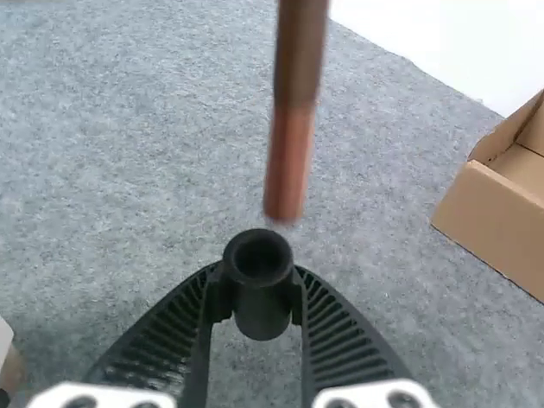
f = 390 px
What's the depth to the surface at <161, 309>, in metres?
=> Roughly 0.101 metres
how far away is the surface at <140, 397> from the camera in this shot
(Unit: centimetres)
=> Roughly 7.3 centimetres
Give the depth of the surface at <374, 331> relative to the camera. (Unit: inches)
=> Roughly 3.7 inches
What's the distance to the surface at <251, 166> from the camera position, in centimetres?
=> Roughly 33.4 centimetres
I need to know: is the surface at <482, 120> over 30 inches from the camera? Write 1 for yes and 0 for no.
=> 0
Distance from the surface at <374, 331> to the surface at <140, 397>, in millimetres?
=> Roughly 53 millimetres
